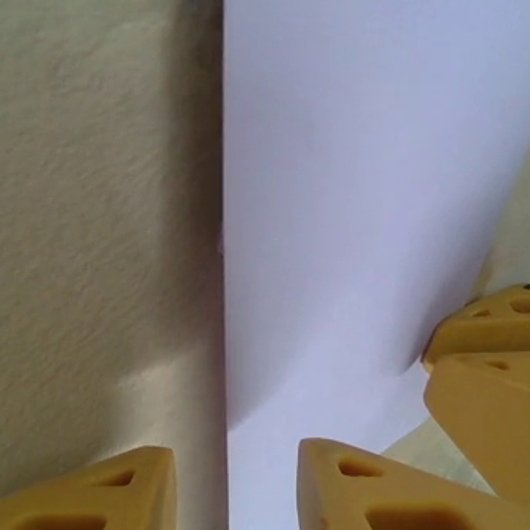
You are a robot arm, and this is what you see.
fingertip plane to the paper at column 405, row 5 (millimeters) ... 32
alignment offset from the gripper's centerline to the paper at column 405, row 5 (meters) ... 0.027 right / 0.064 up
